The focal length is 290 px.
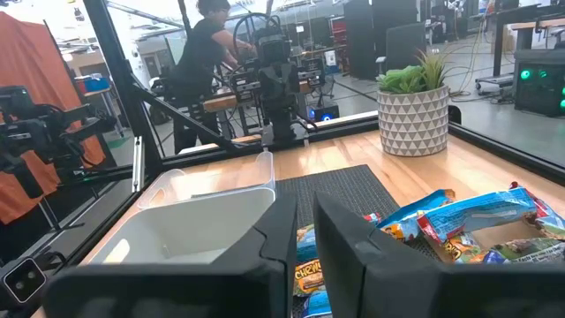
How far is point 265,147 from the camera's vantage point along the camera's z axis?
0.73 meters

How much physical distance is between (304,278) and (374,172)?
288mm

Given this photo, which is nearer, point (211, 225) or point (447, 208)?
point (447, 208)

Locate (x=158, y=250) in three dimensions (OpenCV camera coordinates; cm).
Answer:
(-16.9, 12.7, 38.7)

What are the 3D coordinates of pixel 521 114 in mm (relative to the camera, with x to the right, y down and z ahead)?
(2441, -437, 2881)

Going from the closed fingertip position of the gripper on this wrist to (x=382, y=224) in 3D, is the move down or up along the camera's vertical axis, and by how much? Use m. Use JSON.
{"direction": "down", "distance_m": 0.063}

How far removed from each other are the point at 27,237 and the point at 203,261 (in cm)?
272.2

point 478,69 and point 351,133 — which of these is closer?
point 351,133

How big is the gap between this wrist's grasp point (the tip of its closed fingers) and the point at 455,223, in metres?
0.27

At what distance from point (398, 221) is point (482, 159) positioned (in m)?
0.26

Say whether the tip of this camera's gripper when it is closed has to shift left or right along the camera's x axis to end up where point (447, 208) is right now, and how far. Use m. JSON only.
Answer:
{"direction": "right", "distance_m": 0.171}

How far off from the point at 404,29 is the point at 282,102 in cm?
327.0

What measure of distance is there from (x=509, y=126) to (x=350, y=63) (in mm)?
2507

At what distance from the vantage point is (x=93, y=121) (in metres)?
0.91

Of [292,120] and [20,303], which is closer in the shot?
[20,303]

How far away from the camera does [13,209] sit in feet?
7.02

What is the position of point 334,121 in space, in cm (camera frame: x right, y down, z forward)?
(15.0, -10.4, 83.2)

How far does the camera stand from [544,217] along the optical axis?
0.984 feet

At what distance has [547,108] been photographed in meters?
2.76

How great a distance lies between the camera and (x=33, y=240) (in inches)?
89.56

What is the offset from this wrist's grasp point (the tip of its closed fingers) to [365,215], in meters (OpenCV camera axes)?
(0.106, 0.063, 0.292)

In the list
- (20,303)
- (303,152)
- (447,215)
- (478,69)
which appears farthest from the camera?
(478,69)

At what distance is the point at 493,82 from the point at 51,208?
493.4 cm

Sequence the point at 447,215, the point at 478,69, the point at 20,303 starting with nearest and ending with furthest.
the point at 447,215, the point at 20,303, the point at 478,69

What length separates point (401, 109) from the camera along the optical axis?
0.52 metres

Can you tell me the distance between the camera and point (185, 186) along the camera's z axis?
0.63 meters

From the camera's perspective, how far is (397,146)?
55.6 centimetres
